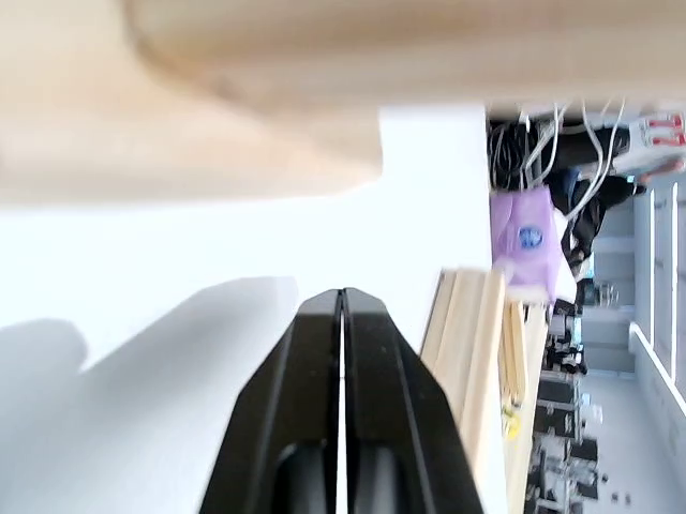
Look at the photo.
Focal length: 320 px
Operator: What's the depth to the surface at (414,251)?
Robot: Roughly 0.216 meters.
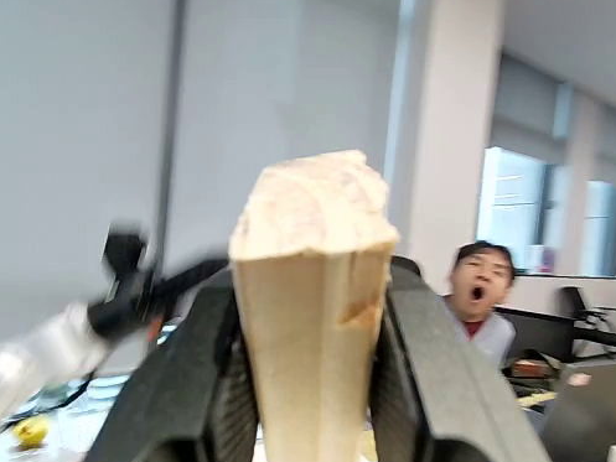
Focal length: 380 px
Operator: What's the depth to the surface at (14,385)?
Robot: Roughly 0.380 meters.
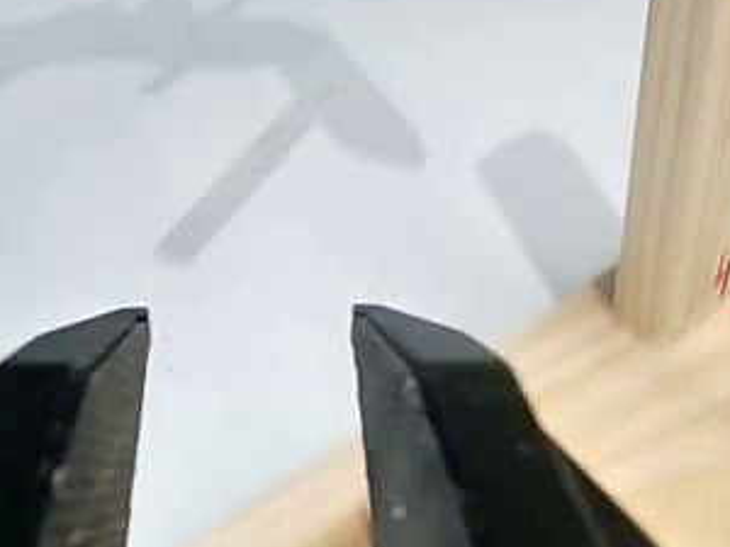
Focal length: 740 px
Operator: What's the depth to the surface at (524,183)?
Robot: Roughly 0.327 meters.
